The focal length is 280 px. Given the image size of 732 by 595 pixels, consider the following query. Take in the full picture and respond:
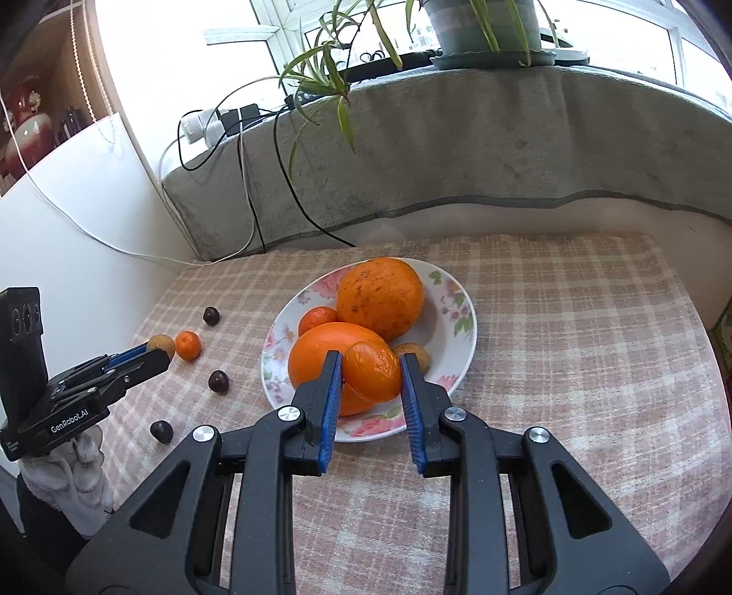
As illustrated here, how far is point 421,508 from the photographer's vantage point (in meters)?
0.13

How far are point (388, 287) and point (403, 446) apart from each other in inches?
4.54

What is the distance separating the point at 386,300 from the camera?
0.20 metres

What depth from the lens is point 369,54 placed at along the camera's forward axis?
1.119 feet

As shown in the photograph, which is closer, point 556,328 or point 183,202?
point 556,328

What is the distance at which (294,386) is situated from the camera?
183 millimetres

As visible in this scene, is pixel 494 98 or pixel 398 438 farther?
pixel 494 98

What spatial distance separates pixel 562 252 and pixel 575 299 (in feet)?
0.23

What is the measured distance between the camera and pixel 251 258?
0.44 m

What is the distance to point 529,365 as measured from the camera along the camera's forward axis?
0.18 m

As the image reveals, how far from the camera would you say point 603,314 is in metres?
0.19

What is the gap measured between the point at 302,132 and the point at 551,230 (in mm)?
328

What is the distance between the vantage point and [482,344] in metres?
0.21

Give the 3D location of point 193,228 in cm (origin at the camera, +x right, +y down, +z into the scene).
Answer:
(-35.5, -12.3, 48.5)

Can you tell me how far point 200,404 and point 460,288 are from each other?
0.29 meters

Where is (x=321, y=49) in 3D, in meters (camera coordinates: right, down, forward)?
(-0.036, -0.187, 0.158)

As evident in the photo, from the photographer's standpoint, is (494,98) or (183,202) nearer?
(494,98)

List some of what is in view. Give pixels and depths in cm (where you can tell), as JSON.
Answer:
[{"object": "white wall", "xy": [69, 229]}, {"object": "small orange fruit", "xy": [373, 373], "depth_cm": 11.0}, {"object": "brown fruit", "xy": [424, 358]}]
